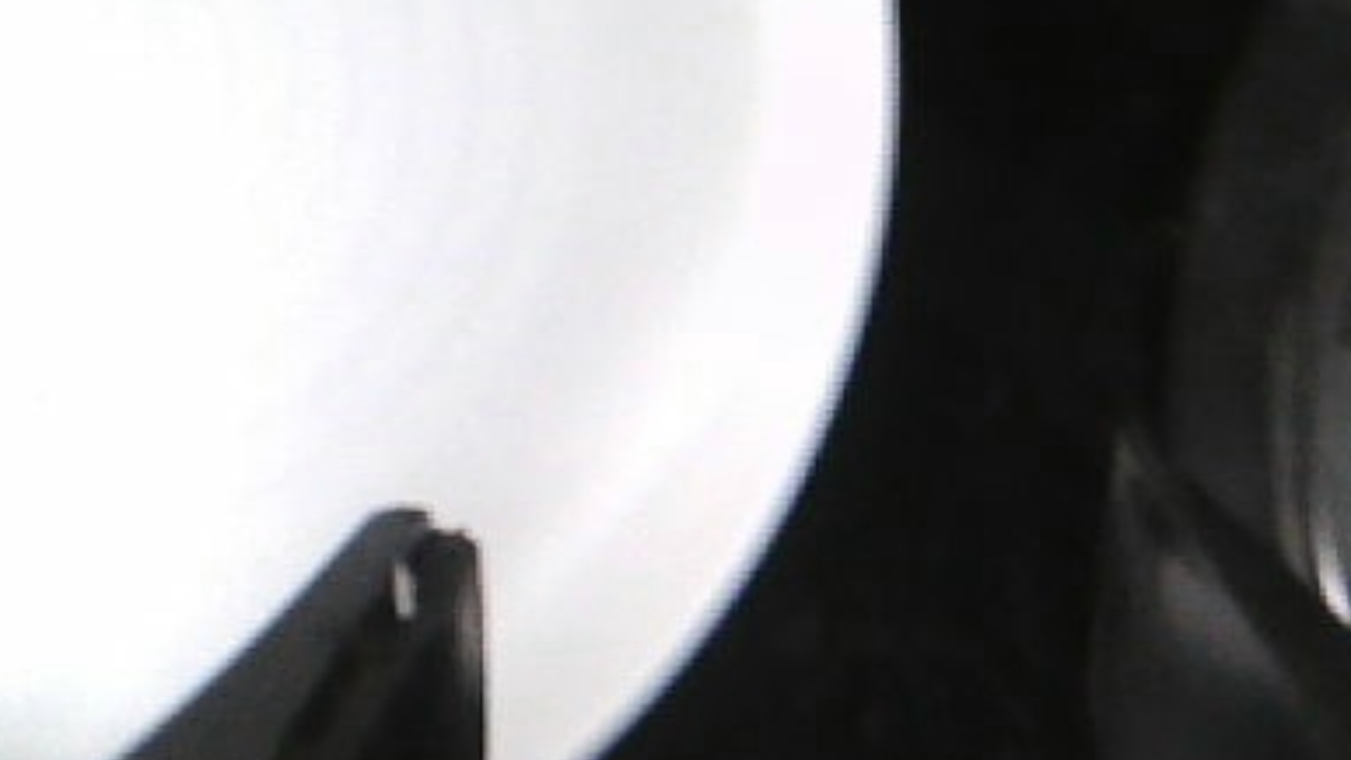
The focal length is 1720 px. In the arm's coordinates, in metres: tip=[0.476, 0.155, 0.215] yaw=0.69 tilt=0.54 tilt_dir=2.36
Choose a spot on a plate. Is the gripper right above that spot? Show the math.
Plate: pixel (166, 127)
Where the gripper would land: (831, 561)
Offset right in the image ≈ -0.078 m
Offset up in the image ≈ 0.051 m
Image right, in the arm's axes = (cos(yaw), sin(yaw)) = (cos(0.69), sin(0.69)) = (0.771, 0.637)
Image up, in the arm's axes = (-sin(yaw), cos(yaw)) = (-0.637, 0.771)
Move = offset right × image right + offset up × image up = -0.078 × (0.771, 0.637) + 0.051 × (-0.637, 0.771) = (-0.093, -0.010) m
New position = tip + move = (0.476, 0.155) + (-0.093, -0.010) = (0.383, 0.145) m
Distance to move = √((-0.093)² + (-0.010)²) = 0.094 m
Lined up (within 0.02 m)? 0.094 ≥ 0.02, so no
